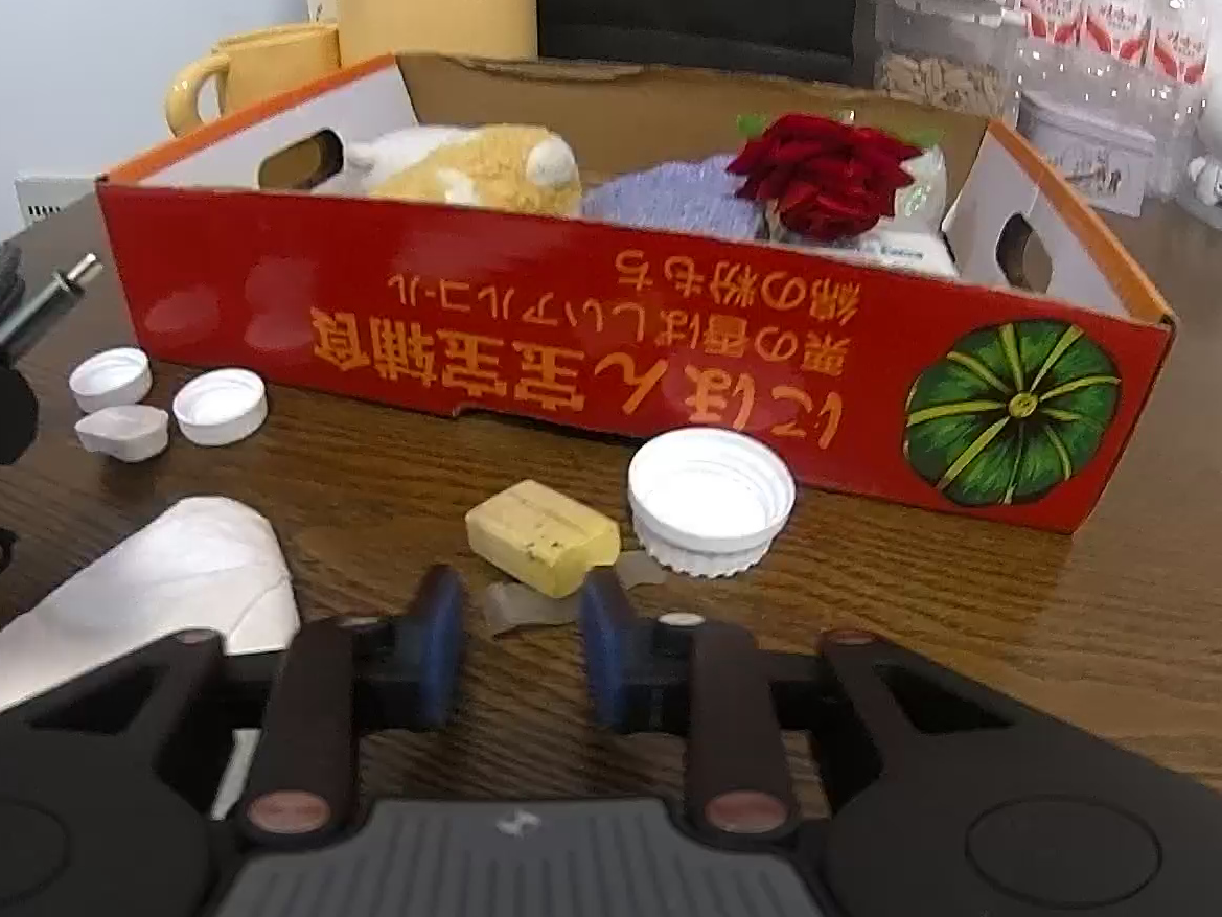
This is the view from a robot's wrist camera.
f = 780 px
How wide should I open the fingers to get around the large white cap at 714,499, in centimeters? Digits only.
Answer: 4.0
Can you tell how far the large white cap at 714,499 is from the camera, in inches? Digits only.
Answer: 7.0
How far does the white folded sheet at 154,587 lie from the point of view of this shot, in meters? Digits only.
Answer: 0.161
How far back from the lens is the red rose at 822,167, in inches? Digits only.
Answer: 8.3
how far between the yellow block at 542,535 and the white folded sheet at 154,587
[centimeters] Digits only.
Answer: 9.0
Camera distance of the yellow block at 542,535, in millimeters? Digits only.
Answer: 170
